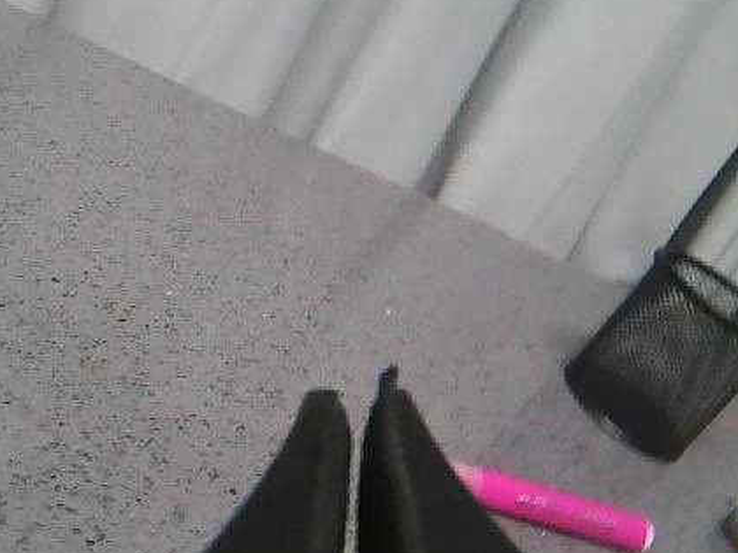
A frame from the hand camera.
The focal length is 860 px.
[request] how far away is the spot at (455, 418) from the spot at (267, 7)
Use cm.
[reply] I get 30.1 cm.
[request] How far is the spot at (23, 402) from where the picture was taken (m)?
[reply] About 0.296 m.
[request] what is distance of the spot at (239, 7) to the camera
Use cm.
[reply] The camera is 56.0 cm from the spot at (239, 7).
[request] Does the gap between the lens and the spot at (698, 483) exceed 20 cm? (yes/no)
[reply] Yes
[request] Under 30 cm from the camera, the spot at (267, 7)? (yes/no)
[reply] No
